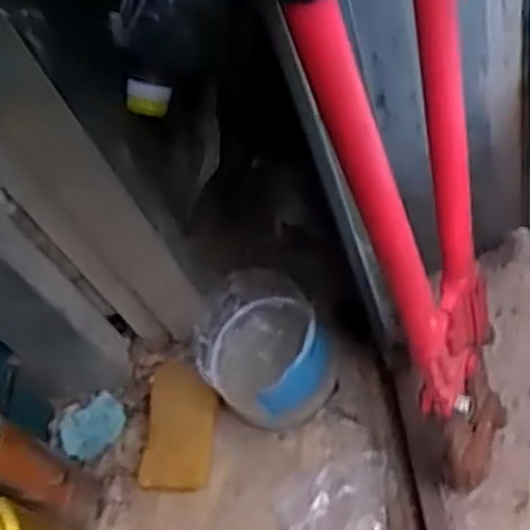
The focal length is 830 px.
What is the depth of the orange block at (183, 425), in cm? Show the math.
Edges: (187, 361), (167, 491)
Actual span ≈ 11.1 cm
Span in pixels = √((187 − 167)² + (491 − 361)²) = 132 px
Distance from the camera = focal length × actual span / span in pixels = 830 × 11.1 / 132 = 69.8 cm
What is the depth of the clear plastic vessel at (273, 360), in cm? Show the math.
Edges: (264, 269), (264, 429)
Actual span ≈ 13.2 cm
Span in pixels = 429 − 269 = 160 px
Distance from the camera = focal length × actual span / span in pixels = 830 × 13.2 / 160 = 68.5 cm
